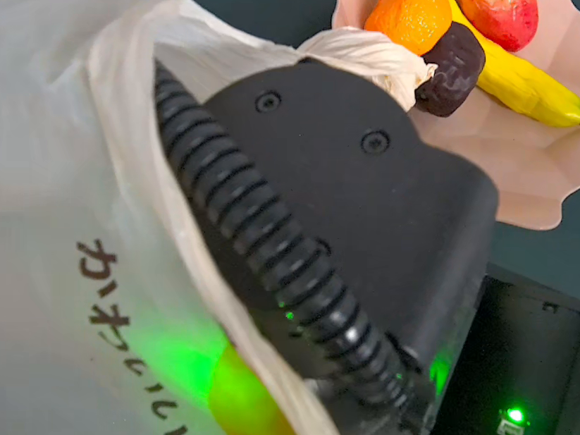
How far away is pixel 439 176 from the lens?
90 millimetres

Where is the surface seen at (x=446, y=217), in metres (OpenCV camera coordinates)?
(0.030, 0.000, 0.086)

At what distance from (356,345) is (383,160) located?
1.44 inches

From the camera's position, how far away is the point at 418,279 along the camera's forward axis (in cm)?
8.2

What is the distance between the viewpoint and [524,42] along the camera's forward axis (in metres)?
0.371

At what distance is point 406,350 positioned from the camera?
77 mm

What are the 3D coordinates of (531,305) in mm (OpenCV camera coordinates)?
(74, 25, 134)

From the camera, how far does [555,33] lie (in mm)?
389

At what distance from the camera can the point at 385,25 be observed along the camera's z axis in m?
0.313

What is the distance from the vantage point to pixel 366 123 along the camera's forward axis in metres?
0.099

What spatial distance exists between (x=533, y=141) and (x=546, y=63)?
2.73 inches

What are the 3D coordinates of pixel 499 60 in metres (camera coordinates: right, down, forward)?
(0.160, -0.111, 0.352)

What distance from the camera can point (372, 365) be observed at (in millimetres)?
75

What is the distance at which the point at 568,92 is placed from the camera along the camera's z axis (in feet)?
1.146
